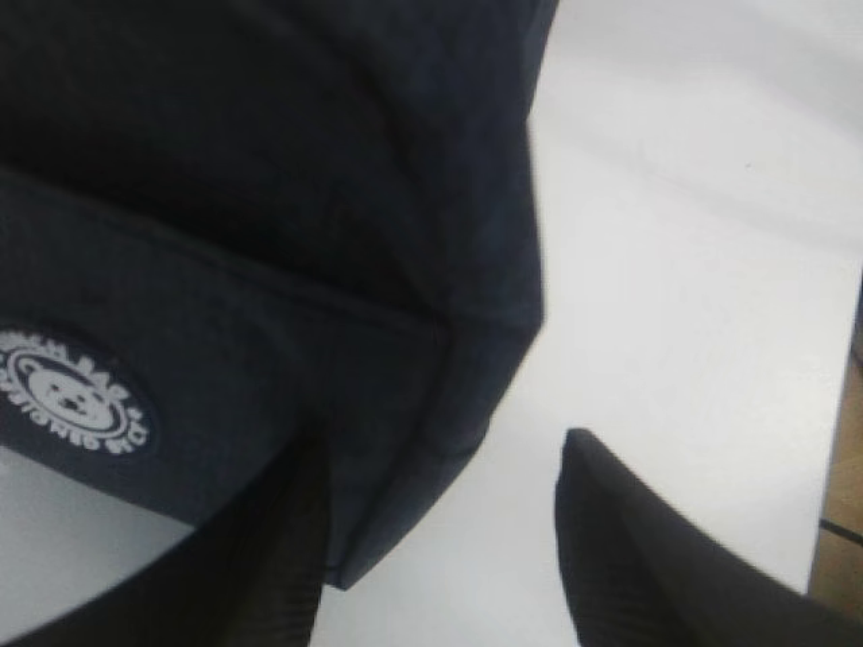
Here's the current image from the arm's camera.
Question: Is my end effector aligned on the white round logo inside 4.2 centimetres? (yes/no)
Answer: No.

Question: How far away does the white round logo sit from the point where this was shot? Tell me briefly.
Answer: Approximately 11.6 centimetres.

